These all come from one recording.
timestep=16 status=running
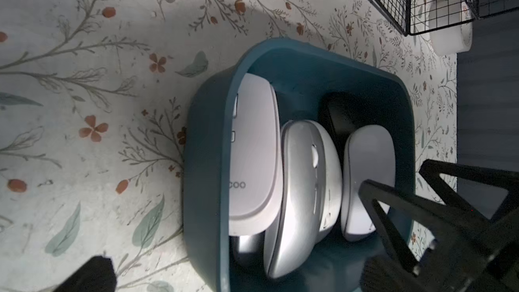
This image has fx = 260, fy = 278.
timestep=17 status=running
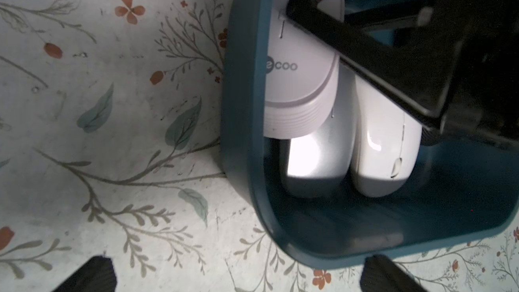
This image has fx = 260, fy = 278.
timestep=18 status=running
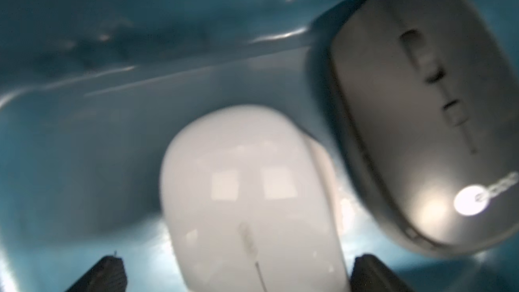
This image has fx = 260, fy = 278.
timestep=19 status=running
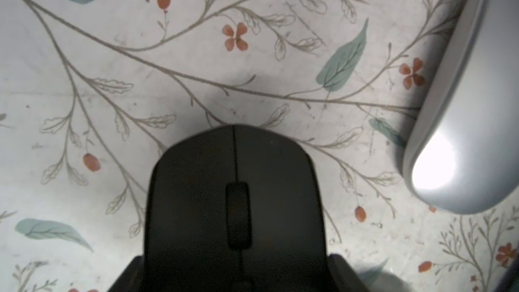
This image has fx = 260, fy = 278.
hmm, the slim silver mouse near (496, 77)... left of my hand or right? Should be right.
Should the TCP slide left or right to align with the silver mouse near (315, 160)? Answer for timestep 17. The silver mouse near (315, 160)? right.
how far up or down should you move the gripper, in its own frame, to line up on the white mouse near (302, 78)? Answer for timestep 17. 2 inches up in the wrist view.
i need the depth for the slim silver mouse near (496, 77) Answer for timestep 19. Roughly 4 inches.
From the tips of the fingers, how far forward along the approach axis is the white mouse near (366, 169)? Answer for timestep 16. Close to 5 inches.
